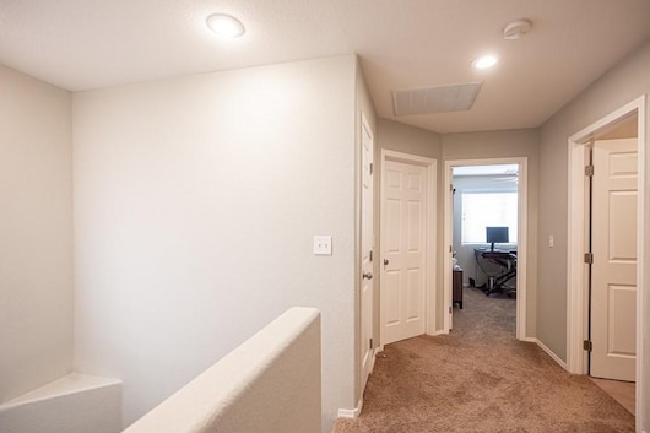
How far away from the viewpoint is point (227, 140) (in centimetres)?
215

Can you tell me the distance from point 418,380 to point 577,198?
2.08 m

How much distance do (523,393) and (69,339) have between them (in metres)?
3.69

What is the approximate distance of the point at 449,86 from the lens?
2341mm

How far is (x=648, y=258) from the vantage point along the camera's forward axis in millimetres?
1647

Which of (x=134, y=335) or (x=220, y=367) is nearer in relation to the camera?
(x=220, y=367)

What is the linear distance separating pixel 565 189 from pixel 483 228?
380 cm

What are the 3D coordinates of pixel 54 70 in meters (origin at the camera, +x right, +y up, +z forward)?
(-1.98, 1.06, 2.19)

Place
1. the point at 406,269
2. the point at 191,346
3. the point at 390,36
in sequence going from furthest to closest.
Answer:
the point at 406,269, the point at 191,346, the point at 390,36

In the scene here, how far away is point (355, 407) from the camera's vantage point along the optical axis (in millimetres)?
1879

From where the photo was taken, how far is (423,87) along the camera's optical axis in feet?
7.76

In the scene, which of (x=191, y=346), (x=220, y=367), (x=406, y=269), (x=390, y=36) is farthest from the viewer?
(x=406, y=269)

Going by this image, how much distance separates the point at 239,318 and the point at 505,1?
8.08 feet

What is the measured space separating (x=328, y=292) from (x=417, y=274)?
1806mm

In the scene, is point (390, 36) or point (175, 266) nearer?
point (390, 36)

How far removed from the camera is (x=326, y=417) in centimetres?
189

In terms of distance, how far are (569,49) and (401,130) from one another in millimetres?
1510

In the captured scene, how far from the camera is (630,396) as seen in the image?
6.78 feet

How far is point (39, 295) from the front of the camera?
2250mm

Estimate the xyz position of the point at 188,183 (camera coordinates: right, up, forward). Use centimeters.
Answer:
(-104, 24, 223)

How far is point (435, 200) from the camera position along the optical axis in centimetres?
343

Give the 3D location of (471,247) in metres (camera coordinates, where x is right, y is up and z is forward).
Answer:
(3.16, -0.68, 6.11)
